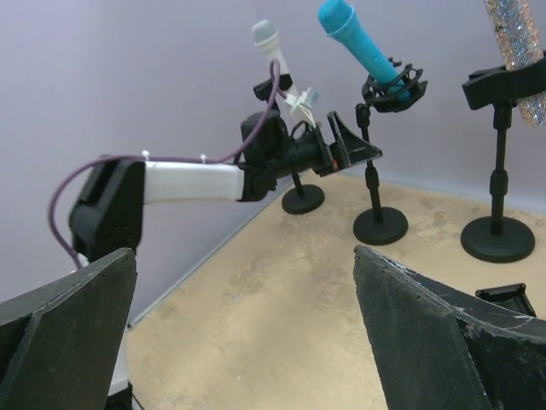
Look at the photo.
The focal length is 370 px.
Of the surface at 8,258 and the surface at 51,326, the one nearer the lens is the surface at 51,326.
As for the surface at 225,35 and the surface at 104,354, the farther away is the surface at 225,35.
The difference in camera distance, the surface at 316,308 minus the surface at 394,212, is -12.1 cm.
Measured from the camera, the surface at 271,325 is 67.8 cm away.
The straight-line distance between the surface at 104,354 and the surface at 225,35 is 87.4 cm.
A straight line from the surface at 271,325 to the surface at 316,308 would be 8.8 cm long.
